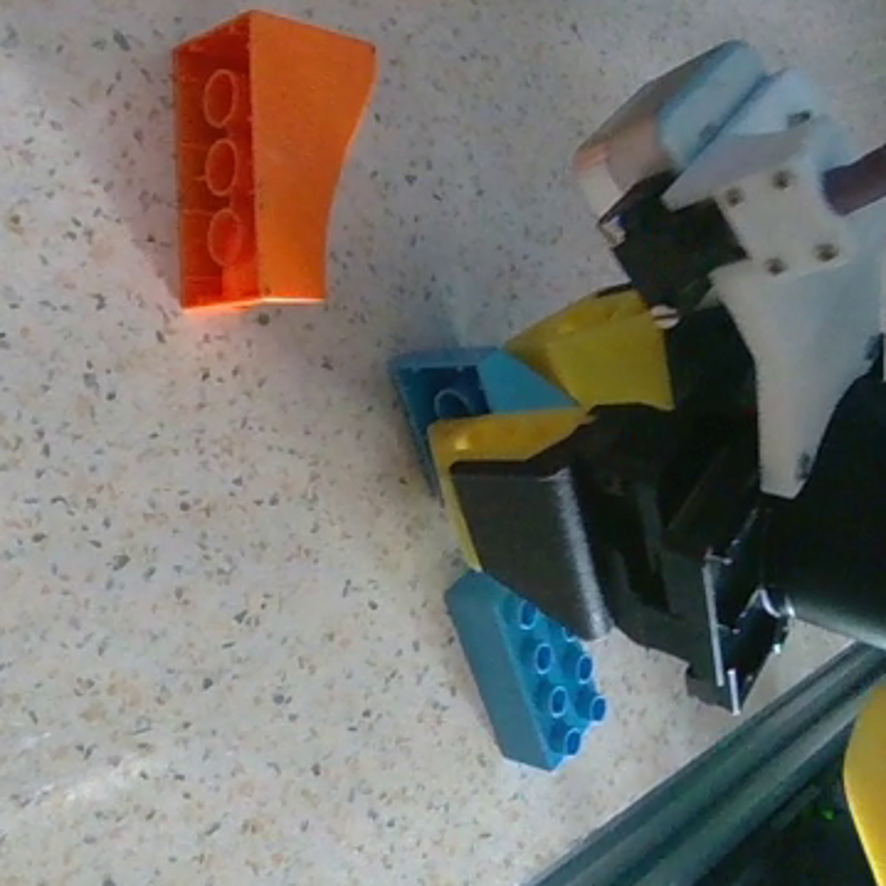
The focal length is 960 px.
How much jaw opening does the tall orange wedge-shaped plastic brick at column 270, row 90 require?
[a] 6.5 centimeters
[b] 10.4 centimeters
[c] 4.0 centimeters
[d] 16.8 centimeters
[c]
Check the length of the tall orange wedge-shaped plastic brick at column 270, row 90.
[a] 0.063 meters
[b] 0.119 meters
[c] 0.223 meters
[a]
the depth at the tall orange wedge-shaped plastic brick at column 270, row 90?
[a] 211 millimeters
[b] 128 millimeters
[a]
